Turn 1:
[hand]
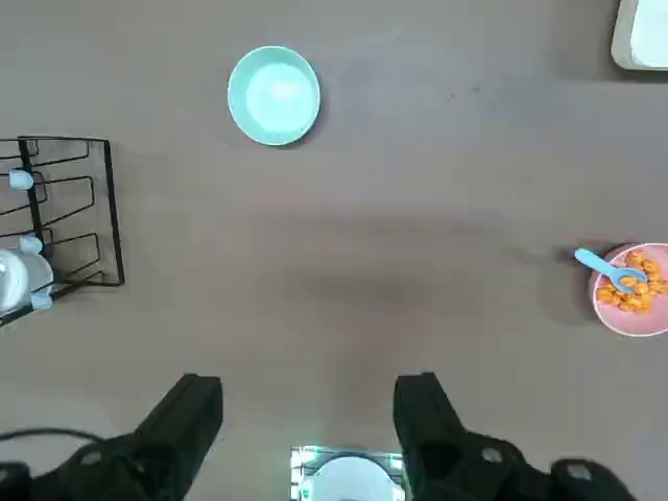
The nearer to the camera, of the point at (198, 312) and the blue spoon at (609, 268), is the blue spoon at (609, 268).
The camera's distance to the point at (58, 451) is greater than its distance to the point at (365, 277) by 6 in.
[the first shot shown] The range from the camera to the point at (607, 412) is 26 in.
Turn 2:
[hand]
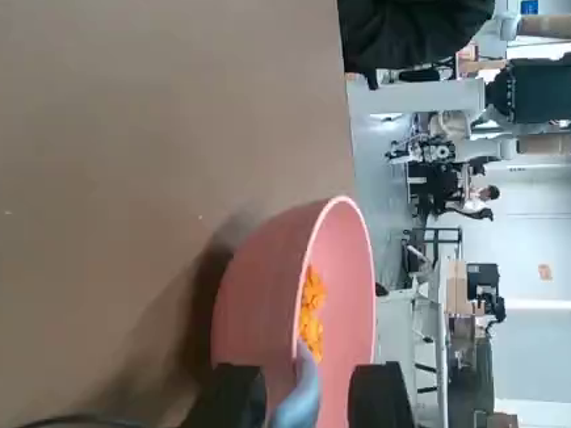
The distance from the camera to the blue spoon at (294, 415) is 5 in.
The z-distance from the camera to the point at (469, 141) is 81 in.
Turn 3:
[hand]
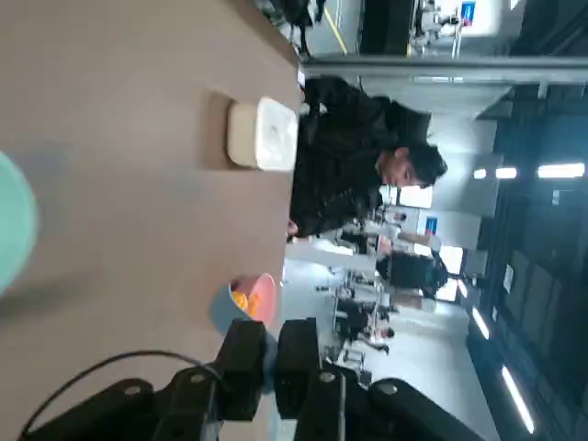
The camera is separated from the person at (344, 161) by 61 in.
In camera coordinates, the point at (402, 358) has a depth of 292 in.
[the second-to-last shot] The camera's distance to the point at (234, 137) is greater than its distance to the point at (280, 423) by 5 in.
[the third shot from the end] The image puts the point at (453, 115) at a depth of 21 in.
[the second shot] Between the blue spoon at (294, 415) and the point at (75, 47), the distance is 5 in.
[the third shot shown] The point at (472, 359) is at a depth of 284 in.
